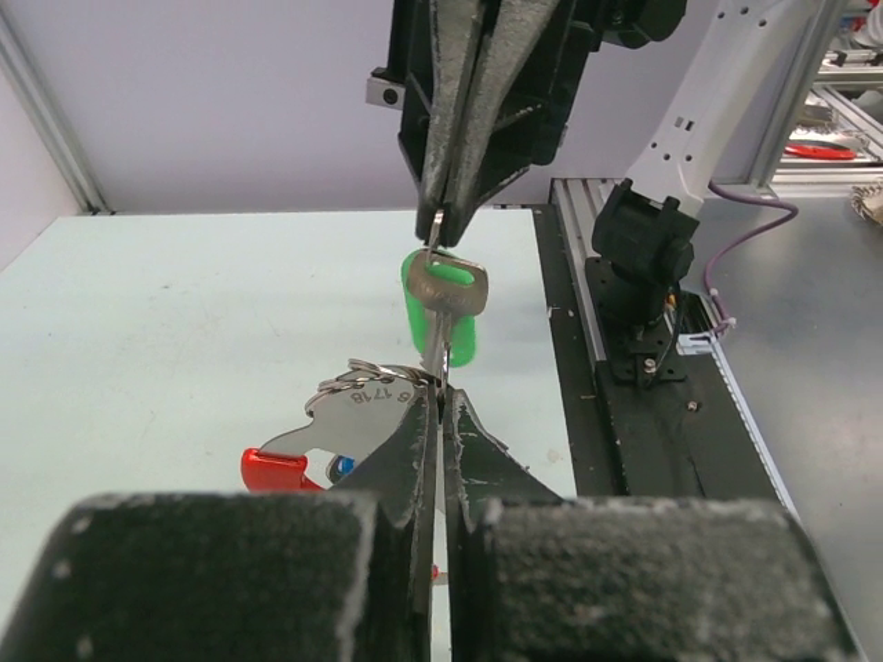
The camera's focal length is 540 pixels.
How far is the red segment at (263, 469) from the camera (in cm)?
17.4
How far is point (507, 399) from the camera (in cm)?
51.8
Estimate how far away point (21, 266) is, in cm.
69.9
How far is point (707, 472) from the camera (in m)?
0.444
